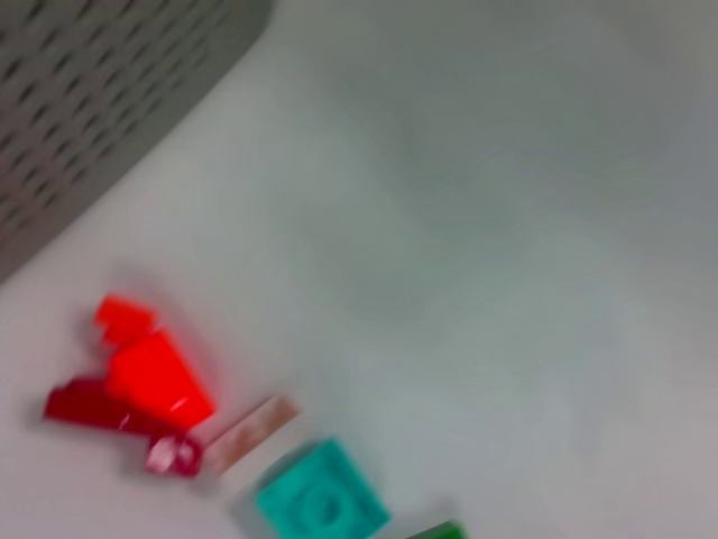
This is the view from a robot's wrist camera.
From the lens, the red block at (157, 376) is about 8.2 inches away.
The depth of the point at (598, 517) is 9.5 inches.
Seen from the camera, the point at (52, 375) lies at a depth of 8.5 inches.
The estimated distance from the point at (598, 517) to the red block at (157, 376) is 6.2 inches.
